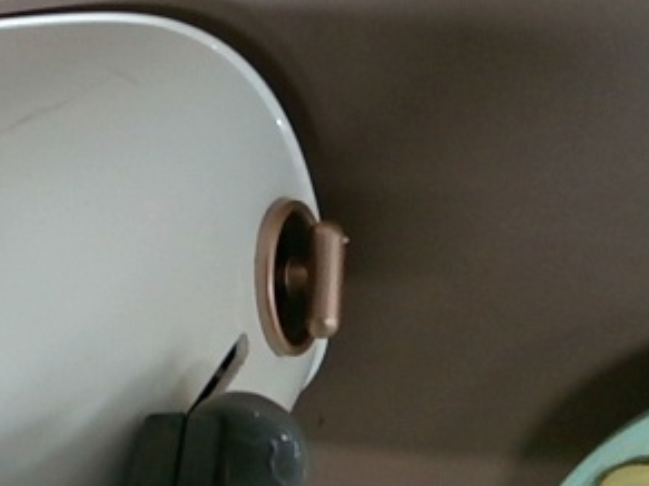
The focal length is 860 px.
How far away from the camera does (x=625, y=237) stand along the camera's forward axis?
0.236 m

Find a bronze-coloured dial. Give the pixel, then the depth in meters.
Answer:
[299, 279], 0.215 meters

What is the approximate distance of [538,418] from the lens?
10.72 inches

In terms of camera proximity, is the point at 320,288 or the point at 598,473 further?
the point at 598,473

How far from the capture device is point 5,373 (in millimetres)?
132

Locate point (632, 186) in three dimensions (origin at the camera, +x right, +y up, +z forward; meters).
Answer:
(0.079, 0.015, 0.229)

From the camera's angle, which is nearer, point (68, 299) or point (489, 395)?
point (68, 299)

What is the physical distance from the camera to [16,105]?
6.82 inches

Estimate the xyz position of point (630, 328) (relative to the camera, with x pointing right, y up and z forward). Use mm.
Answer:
(84, -23, 249)

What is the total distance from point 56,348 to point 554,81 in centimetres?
14.3

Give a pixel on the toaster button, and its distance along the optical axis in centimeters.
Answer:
(248, 446), 15.6 centimeters

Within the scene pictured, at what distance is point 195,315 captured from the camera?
17.4cm

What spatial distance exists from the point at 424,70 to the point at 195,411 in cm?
11.6

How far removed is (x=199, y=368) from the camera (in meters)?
0.174

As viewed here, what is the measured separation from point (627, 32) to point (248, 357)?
0.119m

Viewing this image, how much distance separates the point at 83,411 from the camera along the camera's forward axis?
14.3 cm

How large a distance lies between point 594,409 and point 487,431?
0.034 m

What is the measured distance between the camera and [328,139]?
0.246 m
